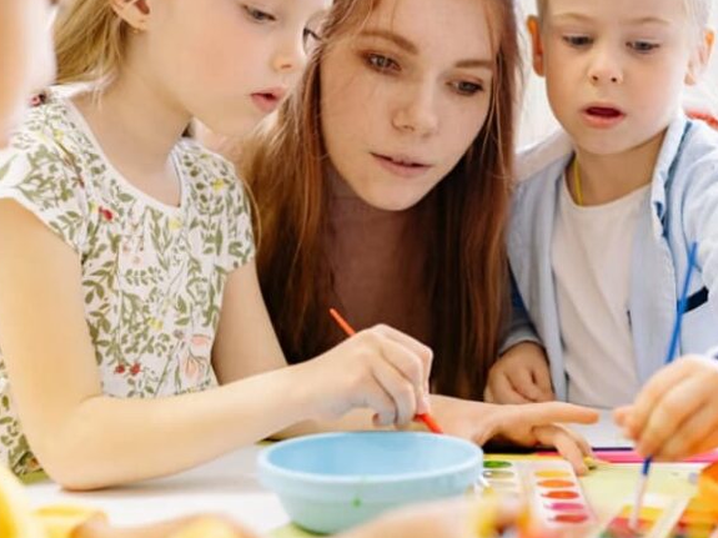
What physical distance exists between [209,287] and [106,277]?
13 centimetres

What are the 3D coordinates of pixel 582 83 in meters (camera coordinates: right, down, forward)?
(0.23, -0.19, 1.24)

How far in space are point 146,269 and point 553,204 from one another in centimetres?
51

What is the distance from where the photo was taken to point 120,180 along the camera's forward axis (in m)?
1.06

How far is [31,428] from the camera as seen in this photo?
906mm

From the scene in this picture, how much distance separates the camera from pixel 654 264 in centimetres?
126

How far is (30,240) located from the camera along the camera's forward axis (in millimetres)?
928

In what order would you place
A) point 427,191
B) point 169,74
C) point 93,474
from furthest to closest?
point 427,191
point 169,74
point 93,474

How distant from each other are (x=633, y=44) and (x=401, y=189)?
10.9 inches

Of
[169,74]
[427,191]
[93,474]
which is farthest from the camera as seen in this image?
[427,191]

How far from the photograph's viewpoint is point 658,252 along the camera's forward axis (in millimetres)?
1245

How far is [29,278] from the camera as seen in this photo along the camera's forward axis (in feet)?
3.00

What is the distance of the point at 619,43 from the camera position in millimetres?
1229

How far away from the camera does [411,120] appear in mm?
1207

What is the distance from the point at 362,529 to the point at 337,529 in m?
0.23

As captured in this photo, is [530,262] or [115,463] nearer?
[115,463]

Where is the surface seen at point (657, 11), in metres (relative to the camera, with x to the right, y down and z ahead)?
(0.30, -0.26, 1.22)

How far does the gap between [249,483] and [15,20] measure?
19.3 inches

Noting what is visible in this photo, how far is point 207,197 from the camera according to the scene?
1.18m

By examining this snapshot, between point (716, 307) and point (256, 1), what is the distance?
0.51 metres

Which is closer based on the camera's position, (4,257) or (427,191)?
(4,257)

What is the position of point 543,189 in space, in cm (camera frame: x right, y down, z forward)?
(21, -9, 139)
